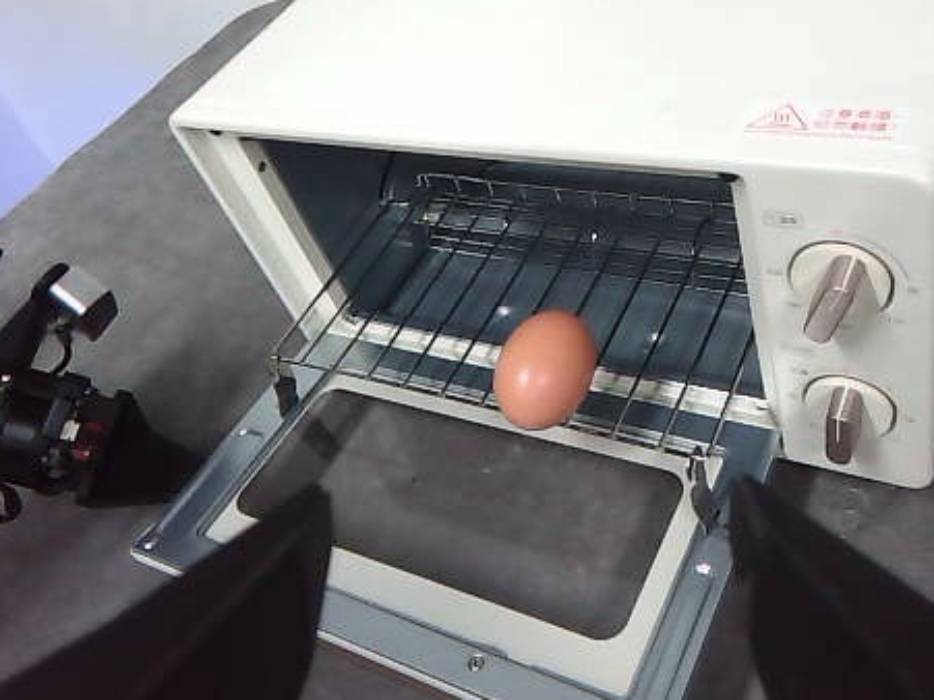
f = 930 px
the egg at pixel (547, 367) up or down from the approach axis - down
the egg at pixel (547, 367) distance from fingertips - 29.6 centimeters
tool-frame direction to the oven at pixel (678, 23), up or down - up
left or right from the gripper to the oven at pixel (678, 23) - right
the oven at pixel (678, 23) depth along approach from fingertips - 30.5 centimeters
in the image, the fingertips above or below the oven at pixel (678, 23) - below
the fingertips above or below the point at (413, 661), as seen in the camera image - above
